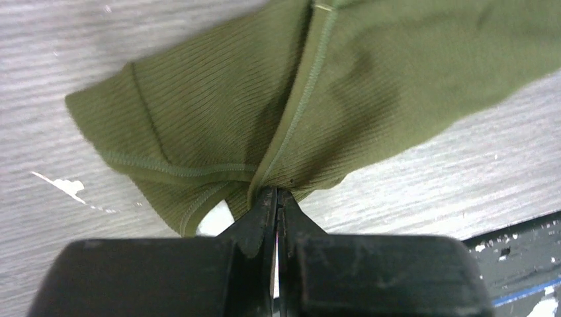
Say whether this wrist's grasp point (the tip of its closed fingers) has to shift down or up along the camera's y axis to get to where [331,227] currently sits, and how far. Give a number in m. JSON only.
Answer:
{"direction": "down", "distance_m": 0.022}

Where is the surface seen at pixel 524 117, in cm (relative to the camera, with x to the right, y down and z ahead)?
(15.0, -2.6, 17.3)

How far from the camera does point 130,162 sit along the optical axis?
0.409 ft

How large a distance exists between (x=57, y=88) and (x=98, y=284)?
0.117 meters

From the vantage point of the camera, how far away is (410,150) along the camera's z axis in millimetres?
162

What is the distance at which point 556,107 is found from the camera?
17.5 centimetres

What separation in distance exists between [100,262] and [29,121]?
0.395ft

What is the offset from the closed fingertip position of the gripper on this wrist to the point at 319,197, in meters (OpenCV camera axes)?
(0.024, 0.003, 0.010)

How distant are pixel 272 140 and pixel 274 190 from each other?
0.024m

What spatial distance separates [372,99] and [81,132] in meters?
0.131

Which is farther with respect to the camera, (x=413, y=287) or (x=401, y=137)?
(x=401, y=137)

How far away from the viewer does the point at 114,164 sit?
0.404 ft

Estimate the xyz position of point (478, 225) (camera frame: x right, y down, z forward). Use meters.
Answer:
(0.137, 0.045, 0.195)

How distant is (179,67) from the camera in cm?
12.0

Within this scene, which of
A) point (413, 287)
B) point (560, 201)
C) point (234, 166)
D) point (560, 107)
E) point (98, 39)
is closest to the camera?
point (413, 287)

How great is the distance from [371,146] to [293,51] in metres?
0.061

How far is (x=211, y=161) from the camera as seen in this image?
13.7 cm

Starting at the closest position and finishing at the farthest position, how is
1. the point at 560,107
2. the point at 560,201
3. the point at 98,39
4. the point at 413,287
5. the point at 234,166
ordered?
the point at 413,287 < the point at 98,39 < the point at 234,166 < the point at 560,107 < the point at 560,201

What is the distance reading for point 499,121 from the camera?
0.170 meters

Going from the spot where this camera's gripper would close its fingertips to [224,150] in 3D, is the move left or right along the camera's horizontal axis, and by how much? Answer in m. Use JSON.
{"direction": "left", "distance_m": 0.024}

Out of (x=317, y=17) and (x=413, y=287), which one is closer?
(x=413, y=287)

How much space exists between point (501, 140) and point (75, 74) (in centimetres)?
22.9

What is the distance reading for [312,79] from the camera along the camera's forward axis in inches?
5.29

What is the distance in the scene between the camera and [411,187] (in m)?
0.171

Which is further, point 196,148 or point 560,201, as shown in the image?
point 560,201

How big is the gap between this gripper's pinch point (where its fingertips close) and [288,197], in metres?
0.026

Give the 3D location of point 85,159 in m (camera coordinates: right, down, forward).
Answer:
(-0.086, 0.000, 0.126)
